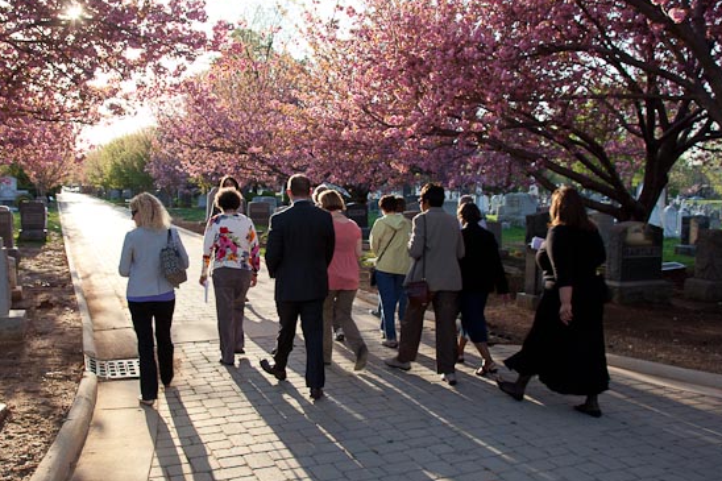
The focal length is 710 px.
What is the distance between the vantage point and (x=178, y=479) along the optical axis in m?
4.63

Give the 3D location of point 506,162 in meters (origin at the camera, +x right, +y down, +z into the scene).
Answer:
(3.39, -1.83, 16.81)

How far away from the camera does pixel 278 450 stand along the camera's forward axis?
5.16 metres

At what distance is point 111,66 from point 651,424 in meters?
8.33

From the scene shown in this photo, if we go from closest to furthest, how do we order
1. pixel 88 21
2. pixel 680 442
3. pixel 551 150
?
pixel 680 442 < pixel 88 21 < pixel 551 150

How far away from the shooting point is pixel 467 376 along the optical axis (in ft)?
24.5

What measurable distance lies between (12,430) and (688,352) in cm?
744

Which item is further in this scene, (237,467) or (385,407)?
(385,407)

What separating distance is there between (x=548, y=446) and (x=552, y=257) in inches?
61.1

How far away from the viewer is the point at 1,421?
5352 millimetres

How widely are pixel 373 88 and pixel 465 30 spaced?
9.37ft

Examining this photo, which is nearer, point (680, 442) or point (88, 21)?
point (680, 442)

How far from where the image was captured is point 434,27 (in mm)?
10981

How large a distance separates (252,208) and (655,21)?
21.9 metres

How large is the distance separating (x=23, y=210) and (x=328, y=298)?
779 inches

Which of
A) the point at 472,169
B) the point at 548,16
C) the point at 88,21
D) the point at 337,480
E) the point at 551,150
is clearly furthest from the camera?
the point at 472,169

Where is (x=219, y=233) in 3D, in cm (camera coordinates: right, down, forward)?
(-144, -7, 711)

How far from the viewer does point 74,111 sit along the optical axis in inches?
459

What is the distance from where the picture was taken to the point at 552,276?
6178 millimetres

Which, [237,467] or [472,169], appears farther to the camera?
[472,169]

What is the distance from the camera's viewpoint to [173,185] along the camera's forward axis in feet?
180

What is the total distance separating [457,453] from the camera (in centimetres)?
519

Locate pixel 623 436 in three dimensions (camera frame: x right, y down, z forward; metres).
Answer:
(2.05, 1.54, 5.72)
